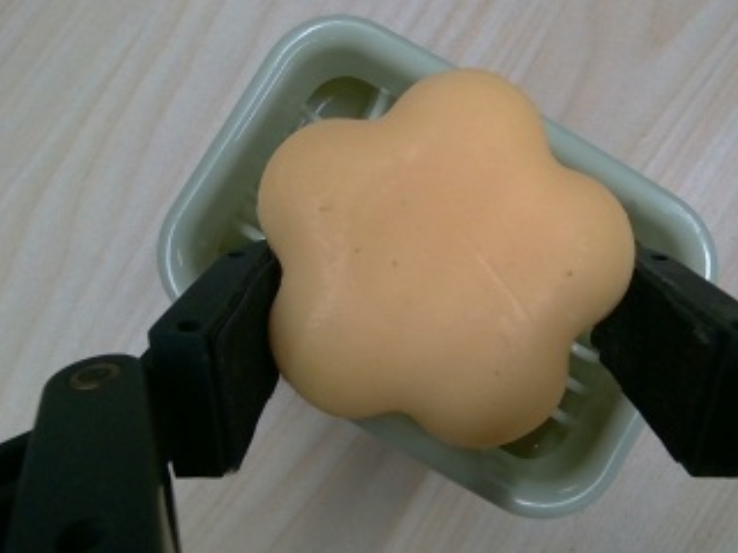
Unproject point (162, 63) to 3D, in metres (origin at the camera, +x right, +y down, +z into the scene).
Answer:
(-0.064, -0.067, 0.161)

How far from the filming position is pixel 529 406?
73 millimetres

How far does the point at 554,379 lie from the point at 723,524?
114 mm

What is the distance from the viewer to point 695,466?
7.1 centimetres

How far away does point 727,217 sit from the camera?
0.472ft

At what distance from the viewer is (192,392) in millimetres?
70

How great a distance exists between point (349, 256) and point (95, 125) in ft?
0.407

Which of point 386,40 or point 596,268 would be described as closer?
point 596,268

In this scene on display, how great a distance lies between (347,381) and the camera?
0.077 metres

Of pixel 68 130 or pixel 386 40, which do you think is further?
pixel 68 130

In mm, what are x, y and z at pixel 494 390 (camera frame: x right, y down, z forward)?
(19, 17, 72)

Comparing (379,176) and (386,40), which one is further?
(386,40)

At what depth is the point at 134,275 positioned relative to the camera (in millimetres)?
156

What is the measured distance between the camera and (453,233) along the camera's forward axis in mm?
76

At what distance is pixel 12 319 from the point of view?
0.517 ft

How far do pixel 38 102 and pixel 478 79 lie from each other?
147mm

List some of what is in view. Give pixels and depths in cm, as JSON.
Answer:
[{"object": "pale green soap dish", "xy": [192, 213], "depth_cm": 12.3}, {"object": "orange flower-shaped soap", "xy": [446, 247], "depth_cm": 7.6}]
